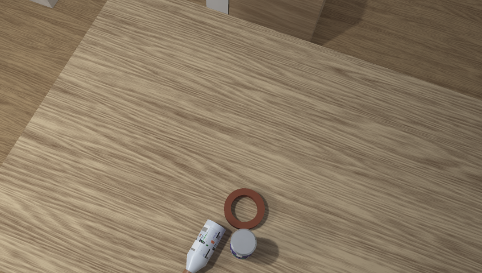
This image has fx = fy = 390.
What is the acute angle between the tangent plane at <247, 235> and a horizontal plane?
about 0°
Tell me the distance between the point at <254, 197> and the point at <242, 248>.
about 18cm
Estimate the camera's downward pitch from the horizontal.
about 69°
